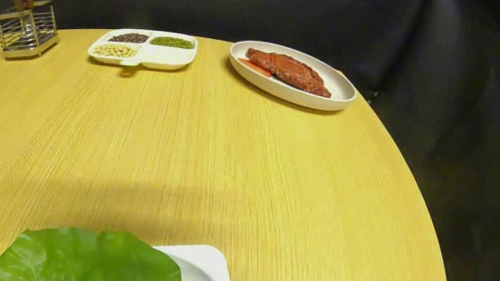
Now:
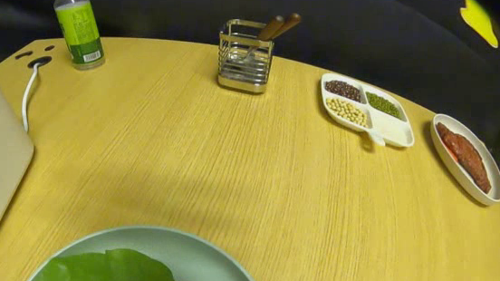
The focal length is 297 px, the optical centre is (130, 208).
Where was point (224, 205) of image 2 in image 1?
out of view
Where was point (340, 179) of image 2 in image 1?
[66, 102]
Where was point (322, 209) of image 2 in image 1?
[29, 127]
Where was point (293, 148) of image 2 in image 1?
[32, 89]
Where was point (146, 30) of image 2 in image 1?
out of view
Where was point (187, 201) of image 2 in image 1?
out of view
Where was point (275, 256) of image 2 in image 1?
out of view
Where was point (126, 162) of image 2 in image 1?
out of view
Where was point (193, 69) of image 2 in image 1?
out of view
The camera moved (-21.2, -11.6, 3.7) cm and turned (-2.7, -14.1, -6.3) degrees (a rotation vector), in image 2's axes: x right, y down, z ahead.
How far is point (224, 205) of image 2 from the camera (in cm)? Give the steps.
Match in image 1: out of view, so can't triangulate
Estimated depth ≈ 27.4 cm
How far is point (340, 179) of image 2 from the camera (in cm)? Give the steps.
Match in image 1: (66, 102)
Lens distortion: too large to triangulate
Estimated depth ≈ 27.0 cm
